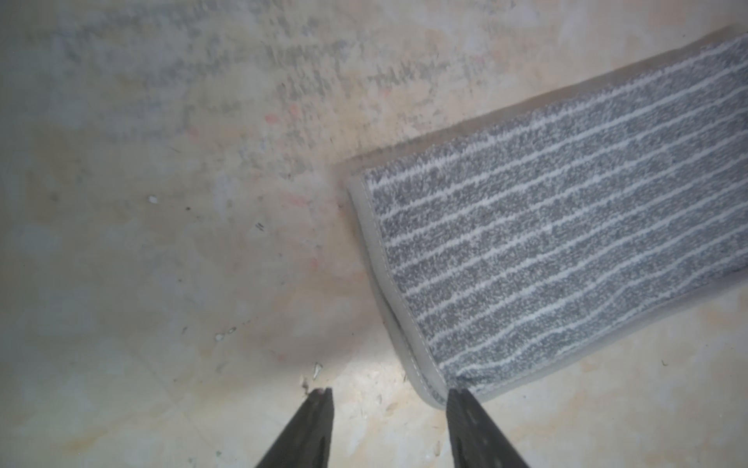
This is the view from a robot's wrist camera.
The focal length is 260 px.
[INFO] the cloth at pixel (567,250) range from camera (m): 0.139
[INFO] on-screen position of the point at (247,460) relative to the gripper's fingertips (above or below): below
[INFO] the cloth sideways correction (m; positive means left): -0.099
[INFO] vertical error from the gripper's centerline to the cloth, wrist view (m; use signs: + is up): 0.022
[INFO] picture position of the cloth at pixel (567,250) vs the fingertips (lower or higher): higher
